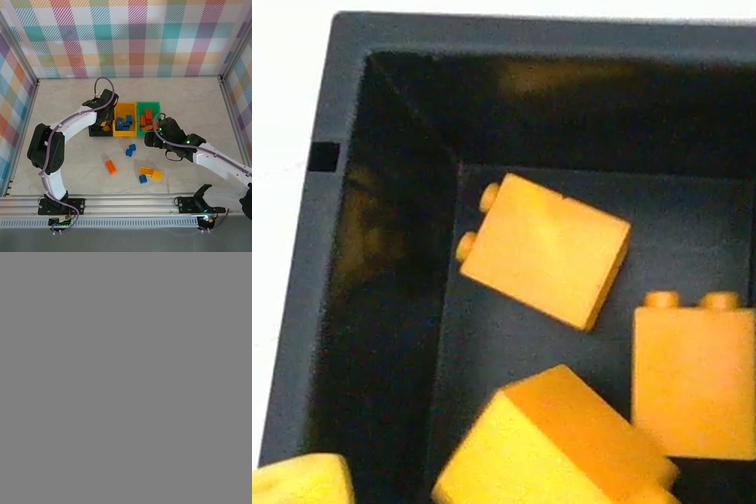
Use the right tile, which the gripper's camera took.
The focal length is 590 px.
Is the black bin at 607,35 to the gripper's left or to its right? Answer: right
how about the black bin at 607,35, up or down from the gripper axis in the gripper cam? Answer: up
how much further forward from fingertips to the black bin at 607,35
(in millimeters) Digits only. Answer: 67
